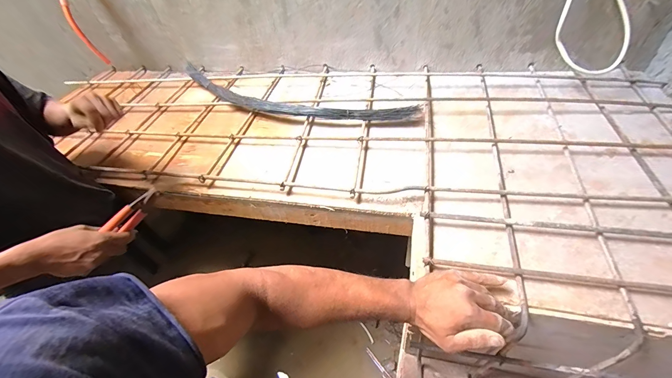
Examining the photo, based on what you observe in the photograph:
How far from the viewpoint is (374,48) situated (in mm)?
986

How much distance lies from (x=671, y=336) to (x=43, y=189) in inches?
43.70

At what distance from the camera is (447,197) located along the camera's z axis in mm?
622

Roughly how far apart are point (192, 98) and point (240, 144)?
37.1cm

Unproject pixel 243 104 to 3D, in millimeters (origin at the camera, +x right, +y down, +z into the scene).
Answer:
(-276, -252, 909)

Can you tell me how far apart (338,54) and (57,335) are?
3.327 feet

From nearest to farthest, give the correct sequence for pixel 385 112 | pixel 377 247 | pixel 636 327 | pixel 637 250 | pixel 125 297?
1. pixel 125 297
2. pixel 636 327
3. pixel 637 250
4. pixel 385 112
5. pixel 377 247

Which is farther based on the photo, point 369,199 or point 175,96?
point 175,96

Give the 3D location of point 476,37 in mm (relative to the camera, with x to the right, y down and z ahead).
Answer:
(409, -442, 892)

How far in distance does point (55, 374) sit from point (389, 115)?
2.420 feet

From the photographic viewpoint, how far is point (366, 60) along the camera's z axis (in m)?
1.018

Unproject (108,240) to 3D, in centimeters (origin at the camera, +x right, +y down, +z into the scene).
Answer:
(-43.1, 9.7, 58.0)

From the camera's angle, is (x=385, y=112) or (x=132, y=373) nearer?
(x=132, y=373)

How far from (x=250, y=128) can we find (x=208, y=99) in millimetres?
245

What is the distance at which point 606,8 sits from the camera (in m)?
0.774

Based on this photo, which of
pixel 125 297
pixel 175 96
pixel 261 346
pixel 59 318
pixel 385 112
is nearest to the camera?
pixel 59 318

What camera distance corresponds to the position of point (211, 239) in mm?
1743

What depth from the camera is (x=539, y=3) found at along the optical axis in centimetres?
79.9

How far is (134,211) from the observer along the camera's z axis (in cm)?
60.3

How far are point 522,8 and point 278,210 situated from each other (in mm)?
834

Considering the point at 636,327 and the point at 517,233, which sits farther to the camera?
the point at 517,233

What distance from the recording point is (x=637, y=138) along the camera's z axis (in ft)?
2.203

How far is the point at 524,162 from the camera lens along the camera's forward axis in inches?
26.23
